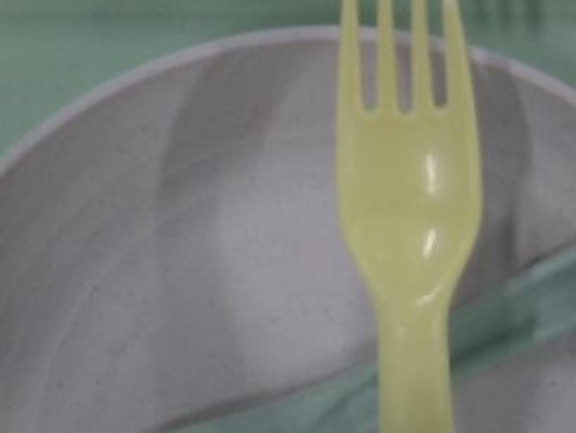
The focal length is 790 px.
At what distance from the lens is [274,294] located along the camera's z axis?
0.186 metres

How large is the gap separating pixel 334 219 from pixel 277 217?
0.013 metres

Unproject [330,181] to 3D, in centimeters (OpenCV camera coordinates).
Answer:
(1.0, -0.8, 18.3)

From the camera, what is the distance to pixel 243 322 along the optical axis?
18.6 centimetres

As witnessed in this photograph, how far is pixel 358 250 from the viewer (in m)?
0.154

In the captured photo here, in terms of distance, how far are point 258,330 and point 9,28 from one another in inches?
3.55

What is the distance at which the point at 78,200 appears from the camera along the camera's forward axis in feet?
0.590

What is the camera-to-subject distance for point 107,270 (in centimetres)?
18.7

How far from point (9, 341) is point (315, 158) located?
8.1 centimetres

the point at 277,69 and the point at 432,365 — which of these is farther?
the point at 277,69

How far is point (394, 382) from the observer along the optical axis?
148mm

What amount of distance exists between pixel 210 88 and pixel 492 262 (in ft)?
0.240

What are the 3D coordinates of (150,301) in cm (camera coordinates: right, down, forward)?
(-3.2, 2.0, 18.8)

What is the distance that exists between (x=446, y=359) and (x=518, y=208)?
47 millimetres

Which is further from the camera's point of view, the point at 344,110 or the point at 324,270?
the point at 324,270

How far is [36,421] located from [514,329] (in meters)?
0.113

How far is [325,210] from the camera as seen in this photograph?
18.4 centimetres

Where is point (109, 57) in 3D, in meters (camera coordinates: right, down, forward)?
(-0.041, -0.036, 0.191)

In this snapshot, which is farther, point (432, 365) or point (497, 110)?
point (497, 110)

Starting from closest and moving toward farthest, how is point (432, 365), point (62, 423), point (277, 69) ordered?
point (432, 365)
point (277, 69)
point (62, 423)

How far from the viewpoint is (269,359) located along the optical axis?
0.186 m

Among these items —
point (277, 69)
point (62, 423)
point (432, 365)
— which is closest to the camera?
point (432, 365)

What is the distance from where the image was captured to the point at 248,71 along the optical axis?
168 millimetres
